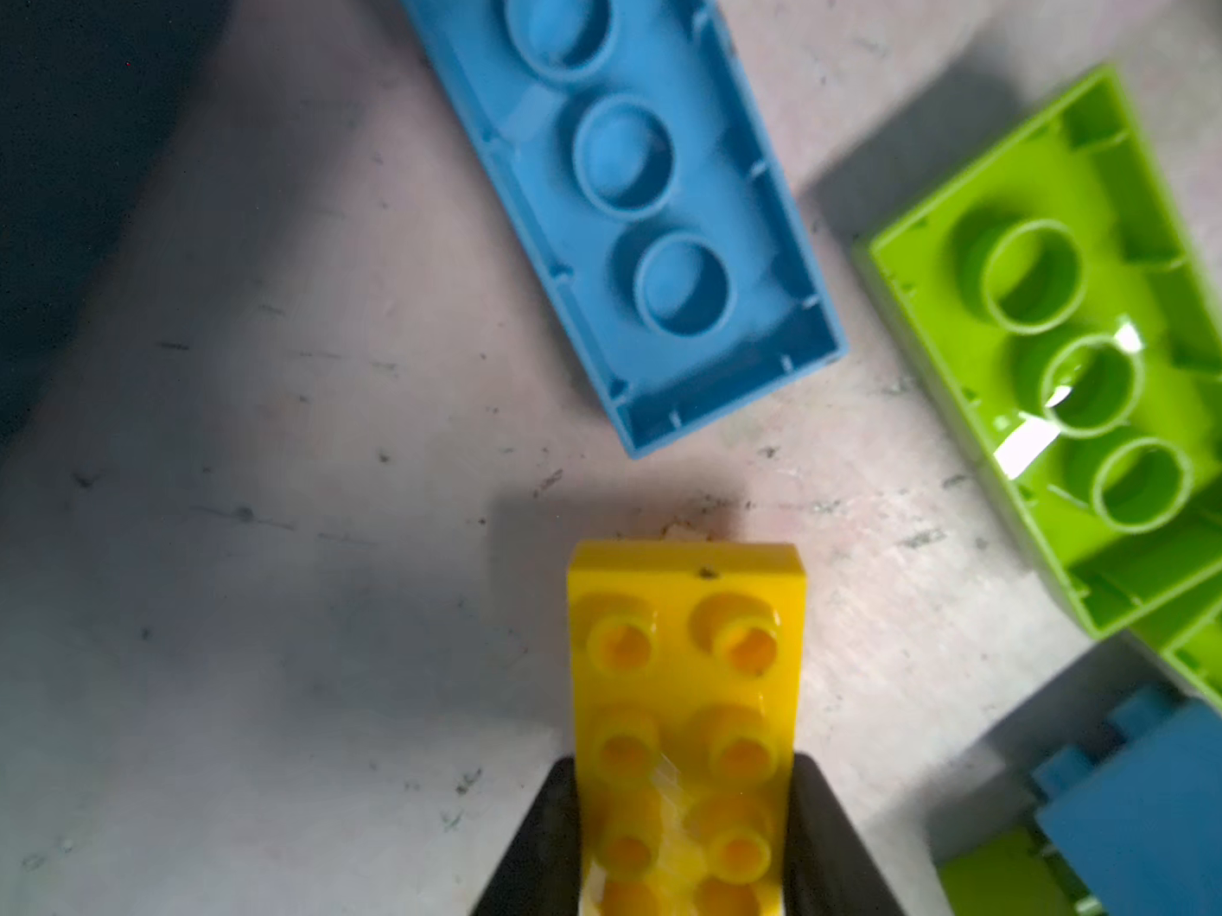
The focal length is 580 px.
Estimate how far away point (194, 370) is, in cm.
8.9
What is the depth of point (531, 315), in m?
0.086
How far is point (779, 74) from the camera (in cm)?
7.6
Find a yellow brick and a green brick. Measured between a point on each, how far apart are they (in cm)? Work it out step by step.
Yellow brick: at (686, 615), depth ≈ 7.5 cm
Green brick: at (1043, 298), depth ≈ 7.5 cm
Gap across the image ≈ 6.0 cm
Depth gap = 7.5 − 7.5 = 0.0 cm
Total distance = √(gap across the image² + depth gap²) = √(6.0² + 0.0²) = 6.0 cm
